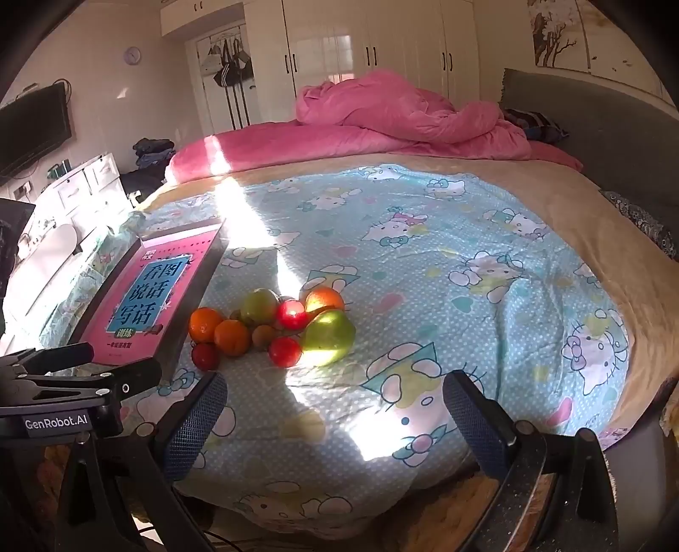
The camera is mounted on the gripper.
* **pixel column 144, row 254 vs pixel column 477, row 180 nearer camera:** pixel column 144, row 254
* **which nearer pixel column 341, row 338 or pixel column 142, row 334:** pixel column 341, row 338
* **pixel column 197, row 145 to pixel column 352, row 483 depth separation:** 65 cm
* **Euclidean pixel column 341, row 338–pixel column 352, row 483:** 13 cm
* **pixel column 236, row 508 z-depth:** 21 cm
